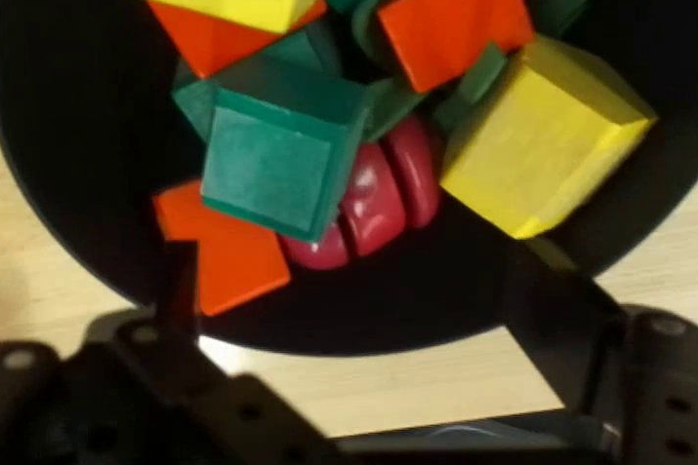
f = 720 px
Planning a pinch grasp on the yellow block at (x=541, y=144): how wide is it?
Options: 0.2in | 0.5in | 0.9in | 1.9in
1.9in
Any idea how far the green block at (x=267, y=165) is from the orange-red block at (x=243, y=267)?
Options: 1.6in | 2.6in
1.6in
Say the depth of the orange-red block at (x=243, y=267).
Options: 7.8in | 16.6in | 35.6in
7.8in
Camera-to-green block at (x=267, y=165) range?
Options: 6.5in | 14.2in
6.5in
